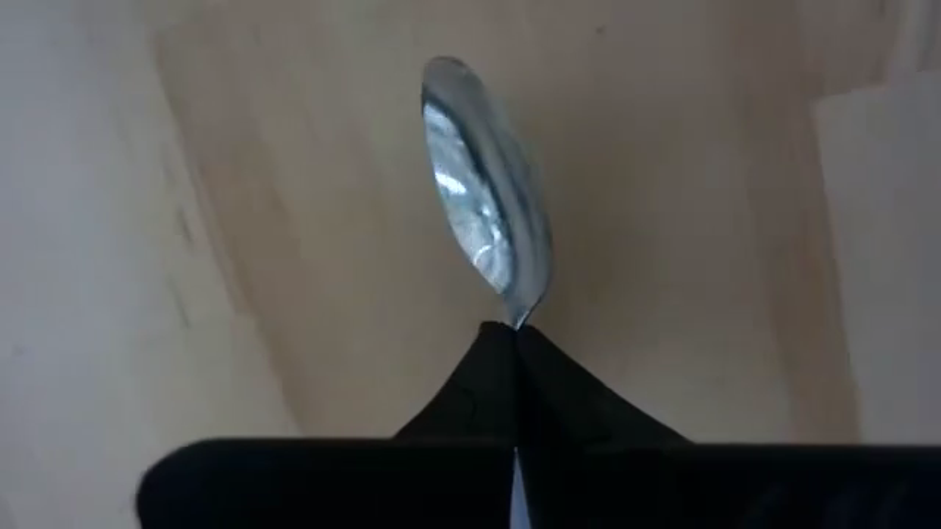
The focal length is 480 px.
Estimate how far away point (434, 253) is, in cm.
11.0
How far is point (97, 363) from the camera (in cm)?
13.1
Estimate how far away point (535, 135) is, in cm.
10.2
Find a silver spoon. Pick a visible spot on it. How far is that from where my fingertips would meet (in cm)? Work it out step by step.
Where the fingertips would meet: at (517, 352), depth: about 11.0 cm
Silver spoon: at (485, 191), depth: about 9.8 cm
Ahead = object depth - fingertip depth = 9.8 - 11.0 = -1.2 cm
Right of the fingertips: about -0.8 cm
Down from the fingertips: about -3.5 cm
Total distance = sqrt(ahead^2 + right^2 + down^2) = sqrt((-1.2)^2 + (-0.8)^2 + (-3.5)^2) = 3.8 cm
